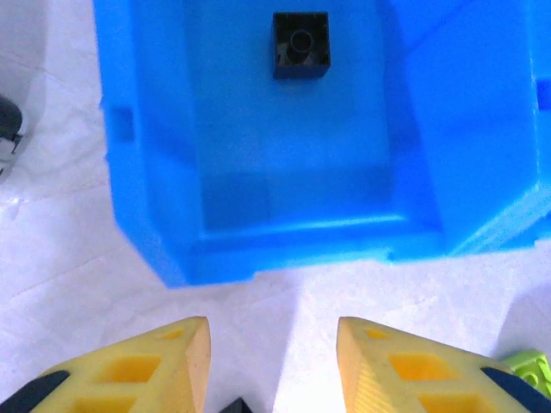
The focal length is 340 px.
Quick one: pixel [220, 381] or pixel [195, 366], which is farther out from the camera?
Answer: pixel [220, 381]
